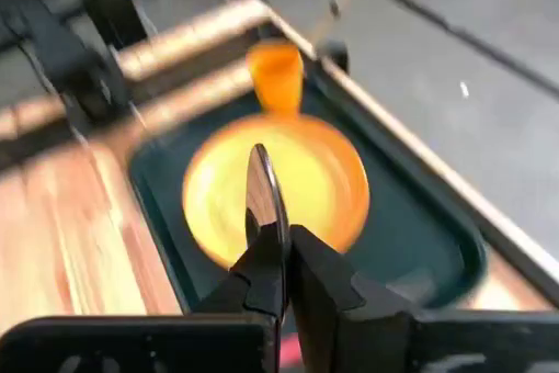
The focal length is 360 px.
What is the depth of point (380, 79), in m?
1.78
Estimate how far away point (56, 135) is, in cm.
63.6
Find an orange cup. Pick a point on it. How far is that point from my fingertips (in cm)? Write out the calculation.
Where the fingertips would meet: at (287, 239), depth ≈ 10.9 cm
Orange cup: at (276, 71), depth ≈ 54.1 cm
Forward = object depth − fingertip depth = 54.1 − 10.9 = 43.2 cm
Right of the fingertips ≈ 2.6 cm
Down from the fingertips ≈ -18.2 cm
Straight-line distance = √(forward² + right² + down²) = √(43.2² + 2.6² + (-18.2)²) = 46.9 cm
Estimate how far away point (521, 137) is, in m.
1.48
